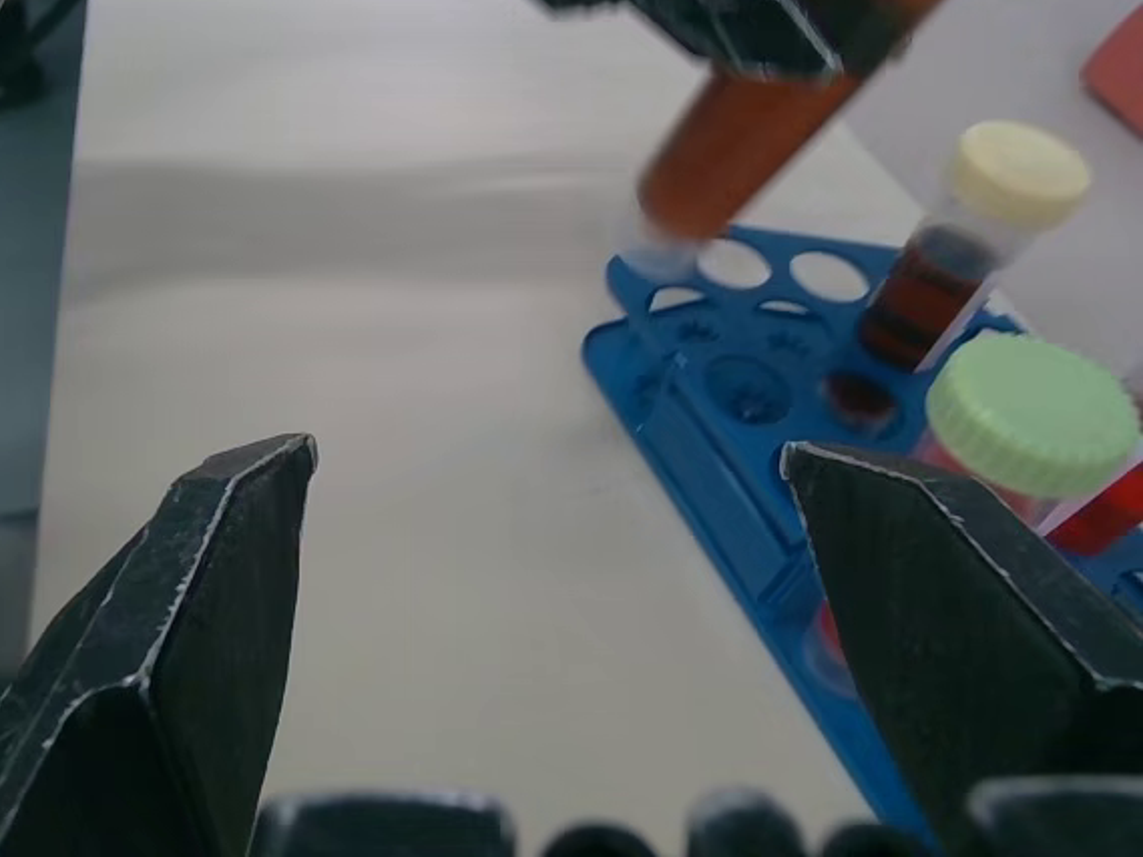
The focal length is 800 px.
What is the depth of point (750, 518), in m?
0.225
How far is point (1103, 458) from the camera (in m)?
0.144
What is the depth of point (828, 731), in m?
0.214
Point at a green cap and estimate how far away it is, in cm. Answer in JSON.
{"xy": [1033, 416], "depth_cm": 15.1}
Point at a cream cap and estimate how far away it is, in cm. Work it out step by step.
Location: (1019, 175)
Endpoints: (957, 155), (1085, 195)
Size in pixels = √((1085 − 957)² + (195 − 155)²) = 134 px
Physical size ≈ 3.5 cm
Distance = focal length × physical size / size in pixels = 800 × 3.5 / 134 = 20.9 cm
